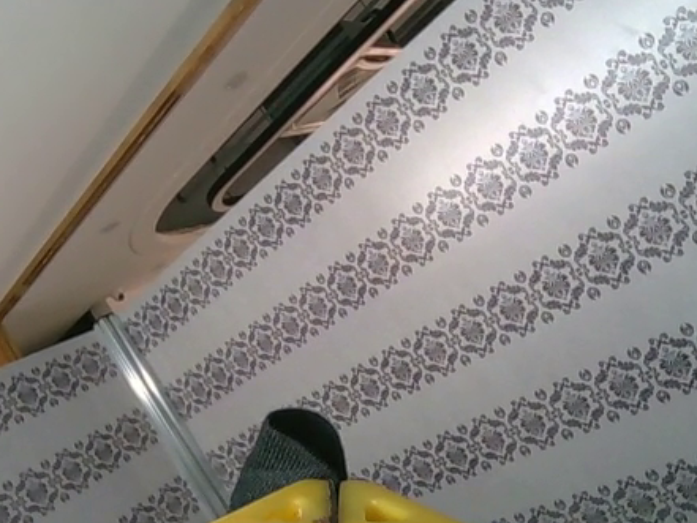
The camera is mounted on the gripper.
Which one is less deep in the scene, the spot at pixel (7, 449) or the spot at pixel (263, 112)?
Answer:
The spot at pixel (7, 449).
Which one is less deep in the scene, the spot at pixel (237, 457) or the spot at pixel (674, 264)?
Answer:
The spot at pixel (674, 264).
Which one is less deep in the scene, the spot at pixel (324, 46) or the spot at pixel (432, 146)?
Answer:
The spot at pixel (432, 146).
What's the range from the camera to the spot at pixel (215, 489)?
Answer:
About 1.039m.
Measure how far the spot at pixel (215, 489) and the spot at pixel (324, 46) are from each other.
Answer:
About 3.321m.
